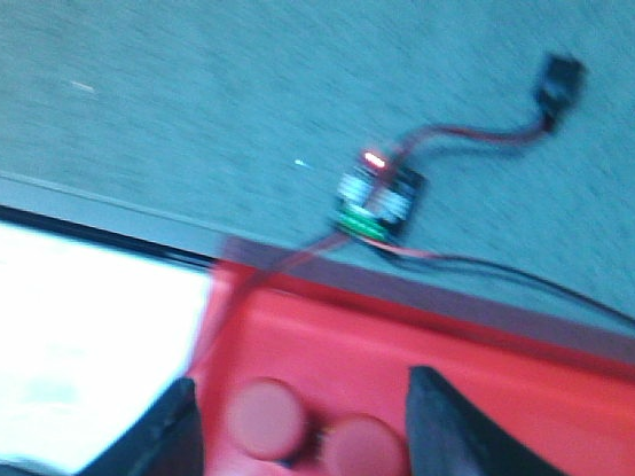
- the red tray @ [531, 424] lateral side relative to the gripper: right
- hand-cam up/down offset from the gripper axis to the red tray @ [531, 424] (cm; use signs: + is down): 14
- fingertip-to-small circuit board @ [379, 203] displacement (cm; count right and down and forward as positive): [4, 0, 17]
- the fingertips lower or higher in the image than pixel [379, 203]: lower
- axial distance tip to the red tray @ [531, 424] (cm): 19
